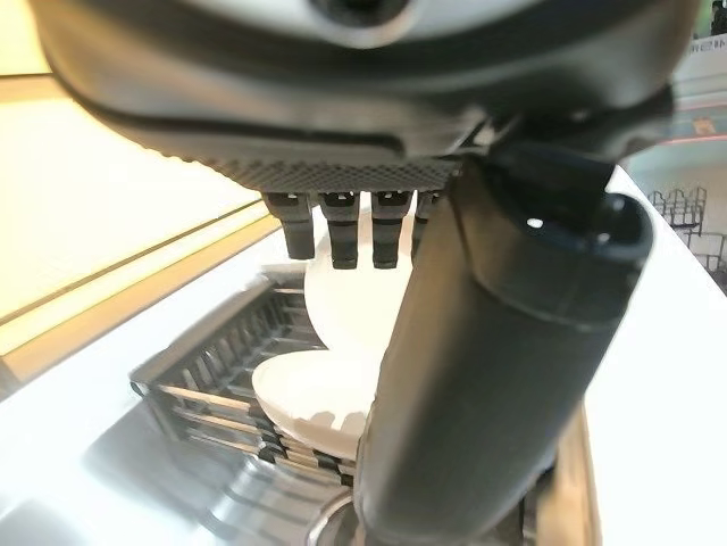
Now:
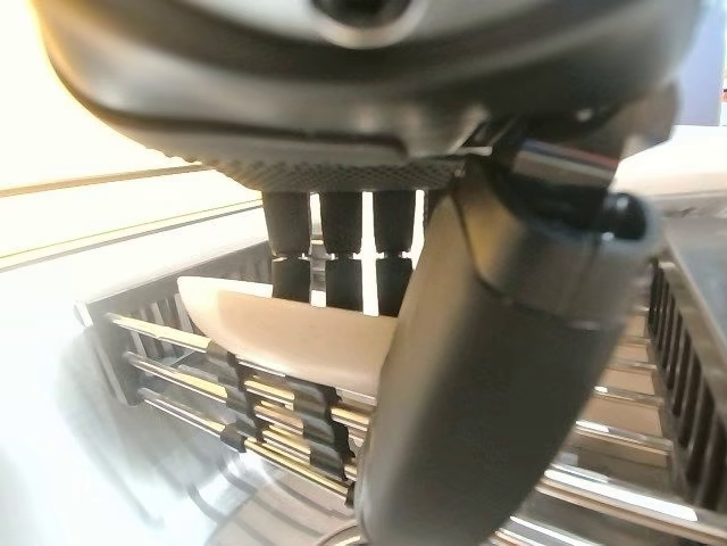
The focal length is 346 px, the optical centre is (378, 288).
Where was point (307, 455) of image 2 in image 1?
[316, 461]
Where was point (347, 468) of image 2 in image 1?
[340, 466]
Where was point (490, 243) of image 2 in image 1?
moved
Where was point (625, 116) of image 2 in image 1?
on the gripper
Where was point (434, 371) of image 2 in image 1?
on the gripper
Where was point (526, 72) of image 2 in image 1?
on the gripper
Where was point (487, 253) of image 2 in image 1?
moved
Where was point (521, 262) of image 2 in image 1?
on the gripper
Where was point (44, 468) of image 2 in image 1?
[130, 494]
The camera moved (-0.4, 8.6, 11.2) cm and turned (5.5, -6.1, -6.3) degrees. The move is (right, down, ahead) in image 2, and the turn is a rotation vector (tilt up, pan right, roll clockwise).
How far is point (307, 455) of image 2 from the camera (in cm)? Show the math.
Same point in image 1: (316, 461)
Lens distortion: small
Without the rotation = (316, 461) rotated by (-5.5, 6.1, 6.3) degrees = (330, 495)
Disparity in y = 495 - 455 = 40 px
Pixels from centre = 495 - 288 = 207 px
Depth = (focal length * move down - pixels from centre * move ahead) / disparity = (346 * 8.6 - 207 * 11.2) / 40 = (2975.6 - 2318.4) / 40 = 657.2 / 40 = 16.4 cm
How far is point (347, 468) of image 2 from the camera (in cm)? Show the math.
Same point in image 1: (340, 466)
Lens distortion: small
Without the rotation = (340, 466) rotated by (-5.5, 6.1, 6.3) degrees = (354, 505)
Disparity in y = 505 - 468 = 37 px
Pixels from centre = 505 - 288 = 217 px
Depth = (focal length * move down - pixels from centre * move ahead) / disparity = (346 * 8.6 - 217 * 11.2) / 37 = (2975.6 - 2430.4) / 37 = 545.2 / 37 = 14.7 cm
